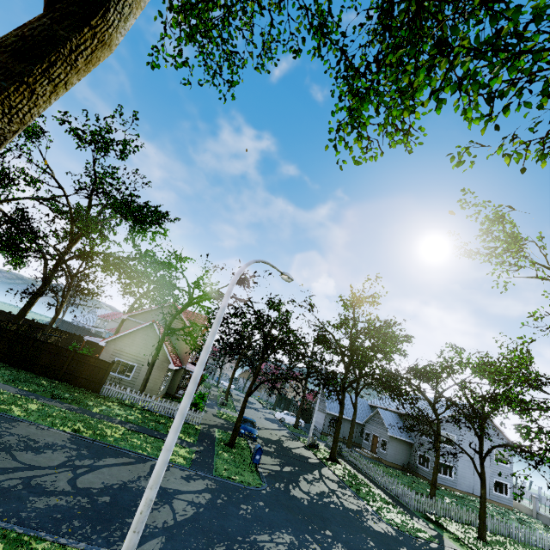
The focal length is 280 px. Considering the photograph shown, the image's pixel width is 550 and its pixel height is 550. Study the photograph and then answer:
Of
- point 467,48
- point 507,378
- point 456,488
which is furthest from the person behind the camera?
point 456,488

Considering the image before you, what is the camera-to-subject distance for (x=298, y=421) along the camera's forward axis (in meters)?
38.6

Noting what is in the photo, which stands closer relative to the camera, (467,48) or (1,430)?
(467,48)

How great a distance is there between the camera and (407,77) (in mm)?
5129

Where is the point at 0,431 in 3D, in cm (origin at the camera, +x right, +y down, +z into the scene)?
(-1101, 629, 1102)

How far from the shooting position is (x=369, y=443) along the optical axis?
121 feet

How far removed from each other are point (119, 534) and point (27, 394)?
1314 centimetres

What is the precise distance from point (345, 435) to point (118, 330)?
124 feet

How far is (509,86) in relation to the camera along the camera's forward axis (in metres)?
4.81

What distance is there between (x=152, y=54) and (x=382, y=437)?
42530 millimetres

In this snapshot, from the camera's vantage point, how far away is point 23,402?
14492mm

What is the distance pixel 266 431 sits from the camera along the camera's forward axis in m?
29.7

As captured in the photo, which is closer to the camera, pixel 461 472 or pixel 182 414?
pixel 182 414

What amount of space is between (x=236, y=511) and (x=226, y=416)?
2018 cm

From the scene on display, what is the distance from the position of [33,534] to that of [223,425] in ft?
65.8

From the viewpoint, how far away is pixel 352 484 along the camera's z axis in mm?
20297

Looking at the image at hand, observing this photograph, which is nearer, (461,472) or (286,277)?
(286,277)

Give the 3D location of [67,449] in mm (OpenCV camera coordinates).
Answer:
(-8644, 7248, 11453)

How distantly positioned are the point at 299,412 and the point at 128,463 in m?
30.9

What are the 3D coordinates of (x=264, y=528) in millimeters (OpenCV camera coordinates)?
(-408, 9620, 10453)

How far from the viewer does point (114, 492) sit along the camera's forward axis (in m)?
9.50

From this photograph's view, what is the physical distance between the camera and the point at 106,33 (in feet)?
15.3

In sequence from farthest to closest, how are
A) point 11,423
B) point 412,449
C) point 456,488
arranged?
point 412,449 > point 456,488 > point 11,423
